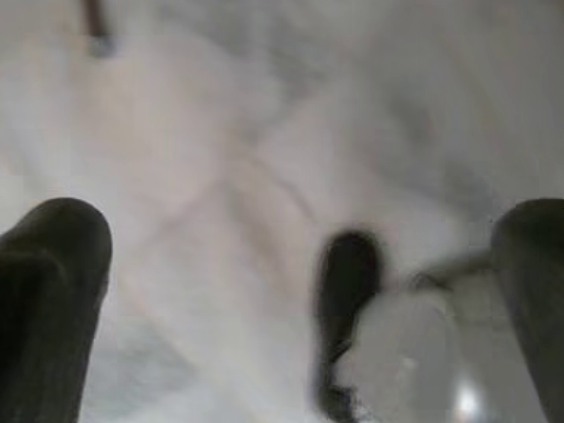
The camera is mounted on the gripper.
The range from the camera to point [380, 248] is 61 centimeters.
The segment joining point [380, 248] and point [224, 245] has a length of 16 centimeters.
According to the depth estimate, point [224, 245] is 62 centimeters from the camera.
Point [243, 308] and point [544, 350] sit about 54 centimeters from each other.
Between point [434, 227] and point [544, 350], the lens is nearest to point [544, 350].
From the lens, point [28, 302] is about 7 centimeters away.
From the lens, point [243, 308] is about 61 centimeters away.
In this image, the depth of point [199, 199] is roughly 62 centimeters.
